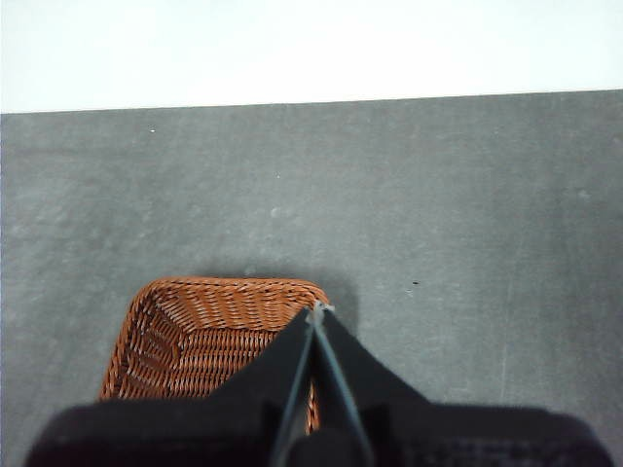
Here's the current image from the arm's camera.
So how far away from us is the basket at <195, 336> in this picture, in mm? I'd estimate 454 millimeters.
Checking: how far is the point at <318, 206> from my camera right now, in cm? Looks like 53.7 centimeters.
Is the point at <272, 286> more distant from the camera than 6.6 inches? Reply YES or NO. YES.
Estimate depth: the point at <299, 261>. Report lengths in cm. 50.0 centimeters from the camera.
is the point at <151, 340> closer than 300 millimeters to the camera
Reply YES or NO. NO.
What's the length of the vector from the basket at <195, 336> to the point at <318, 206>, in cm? Around 20.6 centimeters.
